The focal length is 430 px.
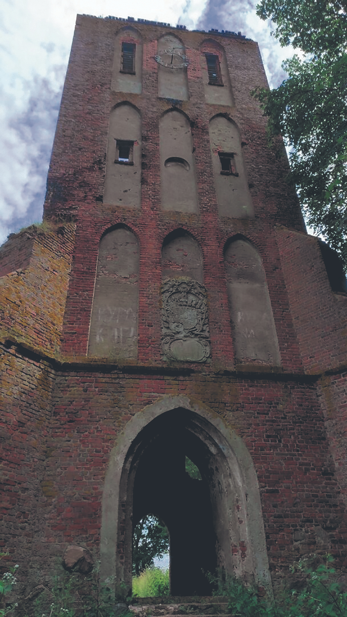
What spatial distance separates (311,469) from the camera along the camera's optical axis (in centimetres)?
620

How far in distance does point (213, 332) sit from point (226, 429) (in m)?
1.69

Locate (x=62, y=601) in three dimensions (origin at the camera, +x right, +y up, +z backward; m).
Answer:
(-1.27, -3.34, -4.85)

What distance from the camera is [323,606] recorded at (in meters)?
4.23

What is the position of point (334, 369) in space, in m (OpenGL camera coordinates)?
(2.54, -0.96, -6.70)

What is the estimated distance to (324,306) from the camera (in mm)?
7363

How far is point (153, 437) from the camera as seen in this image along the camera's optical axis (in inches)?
256

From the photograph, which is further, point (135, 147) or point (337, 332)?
point (135, 147)

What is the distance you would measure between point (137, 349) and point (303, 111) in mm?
6736

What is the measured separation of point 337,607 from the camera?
4152mm

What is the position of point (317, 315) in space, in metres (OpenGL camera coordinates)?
(2.50, -0.12, -7.39)

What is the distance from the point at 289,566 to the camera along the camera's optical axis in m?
5.51

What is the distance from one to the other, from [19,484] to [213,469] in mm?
2806

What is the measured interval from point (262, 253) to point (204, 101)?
16.9 feet

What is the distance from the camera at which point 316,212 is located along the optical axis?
32.8 ft

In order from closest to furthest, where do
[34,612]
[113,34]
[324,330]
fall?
[34,612], [324,330], [113,34]

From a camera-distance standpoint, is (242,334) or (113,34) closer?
(242,334)

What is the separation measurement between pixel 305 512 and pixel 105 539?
8.93 ft

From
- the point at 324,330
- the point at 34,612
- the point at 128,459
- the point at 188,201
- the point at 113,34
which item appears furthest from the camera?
the point at 113,34

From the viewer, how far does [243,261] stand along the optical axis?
27.8 feet

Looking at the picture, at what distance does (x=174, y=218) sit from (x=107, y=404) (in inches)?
164

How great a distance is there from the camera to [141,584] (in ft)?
51.8
